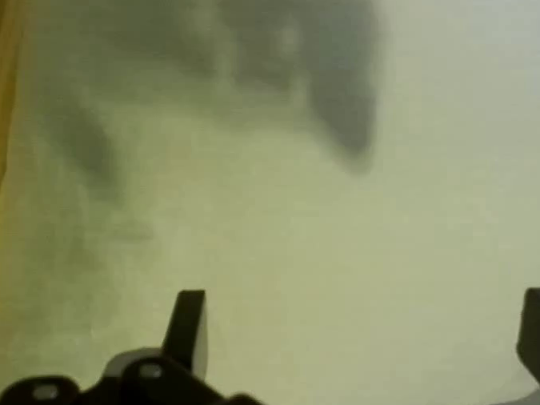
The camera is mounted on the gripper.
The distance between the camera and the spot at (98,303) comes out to 298 mm.
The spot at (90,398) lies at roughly 110 mm from the camera.
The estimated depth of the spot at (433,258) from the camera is 371 mm.
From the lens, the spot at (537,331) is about 152 mm away.
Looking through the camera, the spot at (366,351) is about 373 mm away.
